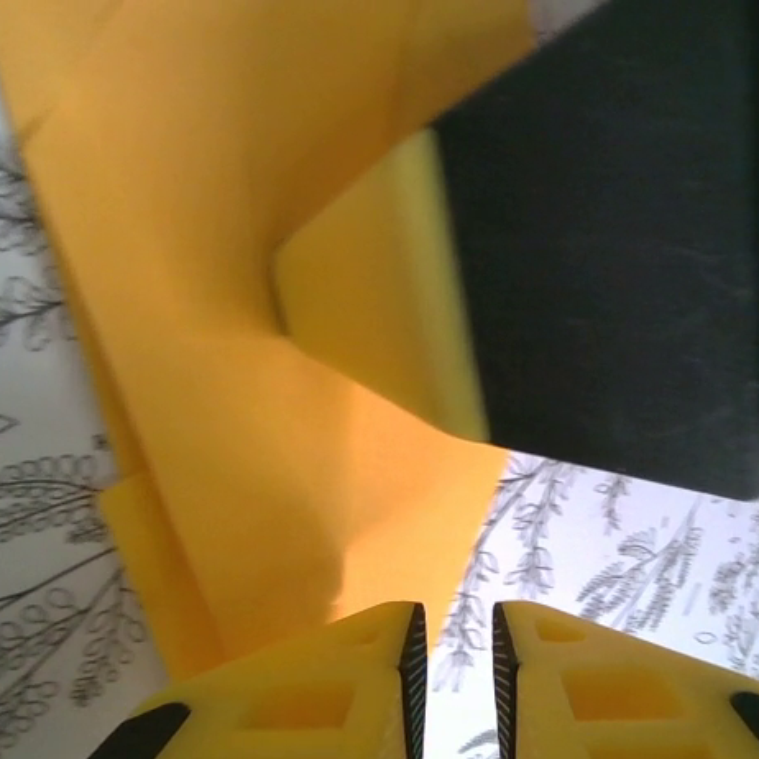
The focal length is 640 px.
Operator: Left or right of the gripper: the black housing seen at (657, 247)?
Robot: Right
Operator: In the gripper frame, where vertically is the black housing seen at (657, 247) compared with the gripper's line of pointing?
Robot: Up 6 cm
Operator: Does the creased paper seen at (229, 411) appear on the right-hand side relative to the gripper? True or false?
Robot: False
Operator: Up or down, going by the wrist camera, to point the end effector at the creased paper seen at (229, 411)?
Robot: Up
